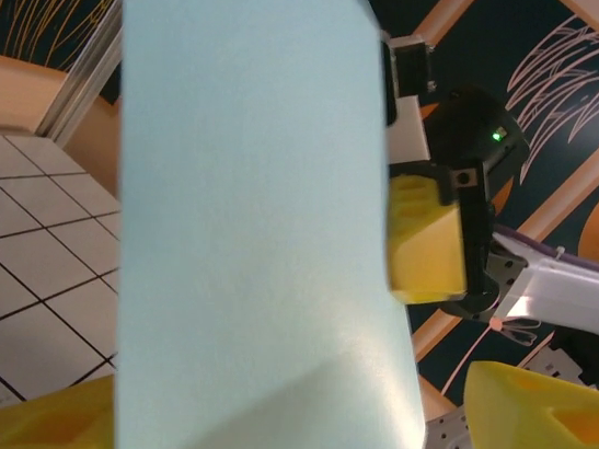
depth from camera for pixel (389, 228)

5.9 inches.

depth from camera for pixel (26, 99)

29.6 inches.

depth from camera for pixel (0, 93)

27.5 inches.

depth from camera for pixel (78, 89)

31.7 inches.

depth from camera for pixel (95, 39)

30.5 inches.

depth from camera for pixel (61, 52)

29.3 inches.

